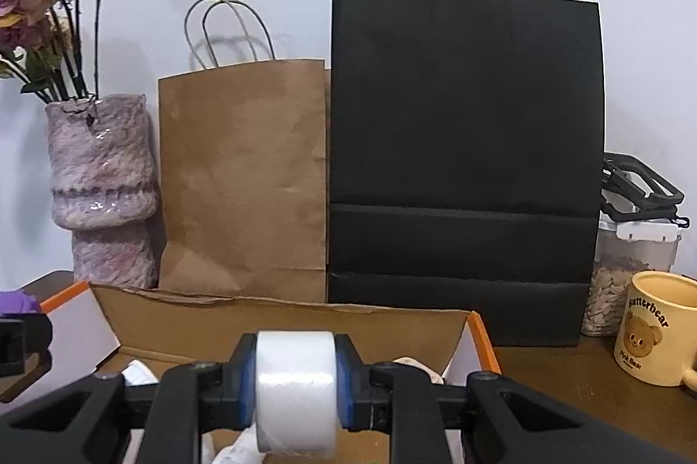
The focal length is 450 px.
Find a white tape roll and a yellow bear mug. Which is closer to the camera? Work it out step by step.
White tape roll: at (295, 362), depth ≈ 10.6 cm
Yellow bear mug: at (670, 313), depth ≈ 27.6 cm
Depths: 10.6 < 27.6
Answer: white tape roll
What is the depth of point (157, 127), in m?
0.552
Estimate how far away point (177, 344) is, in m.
0.378
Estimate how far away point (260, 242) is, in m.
0.475
